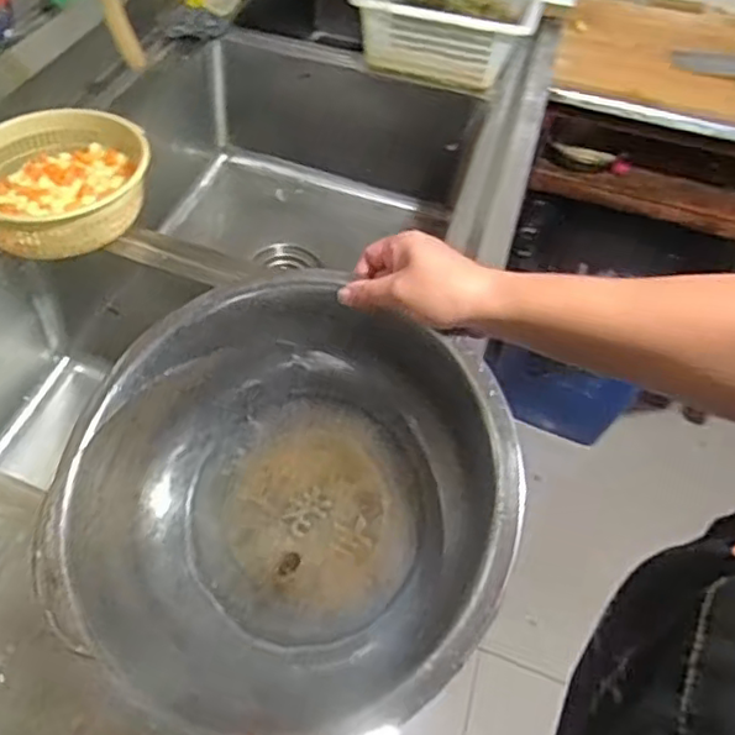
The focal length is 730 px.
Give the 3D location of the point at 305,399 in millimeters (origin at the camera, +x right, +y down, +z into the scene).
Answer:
(-54, 24, 610)

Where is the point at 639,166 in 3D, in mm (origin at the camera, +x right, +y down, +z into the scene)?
(473, -364, 1325)

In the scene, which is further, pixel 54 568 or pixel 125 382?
pixel 125 382

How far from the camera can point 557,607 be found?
4.575 ft

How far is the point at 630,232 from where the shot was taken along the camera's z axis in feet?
4.592

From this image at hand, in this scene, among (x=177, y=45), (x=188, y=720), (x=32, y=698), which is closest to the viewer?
(x=188, y=720)

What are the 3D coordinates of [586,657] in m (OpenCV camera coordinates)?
(0.094, 0.126, 0.368)

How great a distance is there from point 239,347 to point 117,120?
37.4 centimetres

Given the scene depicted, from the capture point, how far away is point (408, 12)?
94.4cm

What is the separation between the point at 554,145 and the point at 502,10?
267 millimetres

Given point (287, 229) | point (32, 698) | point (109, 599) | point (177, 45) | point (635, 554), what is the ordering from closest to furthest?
point (109, 599)
point (32, 698)
point (177, 45)
point (287, 229)
point (635, 554)

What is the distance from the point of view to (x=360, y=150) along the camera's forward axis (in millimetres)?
1185

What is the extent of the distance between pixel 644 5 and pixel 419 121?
593 millimetres

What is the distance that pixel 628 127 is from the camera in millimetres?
1241

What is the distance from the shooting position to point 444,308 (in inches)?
19.95

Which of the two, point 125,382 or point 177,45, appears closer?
point 125,382

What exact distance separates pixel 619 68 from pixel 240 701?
1.142 m

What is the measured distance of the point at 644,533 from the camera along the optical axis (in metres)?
1.417

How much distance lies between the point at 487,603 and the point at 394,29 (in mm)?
811

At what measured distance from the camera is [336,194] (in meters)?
1.196

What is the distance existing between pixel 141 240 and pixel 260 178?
0.470 m

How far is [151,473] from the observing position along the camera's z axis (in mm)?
575

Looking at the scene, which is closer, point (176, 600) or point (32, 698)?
point (176, 600)
